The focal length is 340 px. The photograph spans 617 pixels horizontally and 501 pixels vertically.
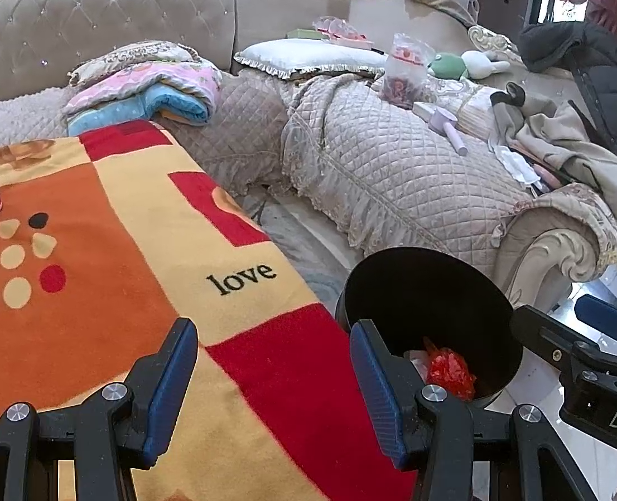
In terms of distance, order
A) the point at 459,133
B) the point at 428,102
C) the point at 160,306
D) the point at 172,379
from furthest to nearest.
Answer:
the point at 428,102 → the point at 459,133 → the point at 160,306 → the point at 172,379

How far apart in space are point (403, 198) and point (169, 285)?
2.323 feet

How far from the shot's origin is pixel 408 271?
1.300 ft

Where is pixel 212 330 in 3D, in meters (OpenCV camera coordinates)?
(-0.069, 0.059, 0.240)

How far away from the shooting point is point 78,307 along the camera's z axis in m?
0.23

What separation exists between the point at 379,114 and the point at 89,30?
1.22 meters

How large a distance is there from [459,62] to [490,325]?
3.936 feet

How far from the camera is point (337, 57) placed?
1340 mm

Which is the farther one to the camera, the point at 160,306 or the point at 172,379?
the point at 160,306

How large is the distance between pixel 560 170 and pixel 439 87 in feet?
1.80

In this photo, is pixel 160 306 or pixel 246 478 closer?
pixel 246 478

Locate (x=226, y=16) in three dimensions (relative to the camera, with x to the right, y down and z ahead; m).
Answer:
(-0.369, -1.144, 1.359)

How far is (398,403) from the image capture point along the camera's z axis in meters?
0.08

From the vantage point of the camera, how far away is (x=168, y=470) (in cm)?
15.5

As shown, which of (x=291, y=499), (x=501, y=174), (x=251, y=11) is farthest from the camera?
(x=251, y=11)

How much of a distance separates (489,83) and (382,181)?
2.376ft

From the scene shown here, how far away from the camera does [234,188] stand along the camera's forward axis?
1.22 meters

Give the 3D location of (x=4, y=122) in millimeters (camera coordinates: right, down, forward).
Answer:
(-963, -415, 722)

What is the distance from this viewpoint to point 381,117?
98.3 cm

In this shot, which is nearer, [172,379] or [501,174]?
[172,379]

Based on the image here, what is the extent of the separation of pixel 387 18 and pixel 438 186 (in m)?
1.30

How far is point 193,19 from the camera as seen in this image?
4.118 ft

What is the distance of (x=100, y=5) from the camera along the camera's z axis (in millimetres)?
956
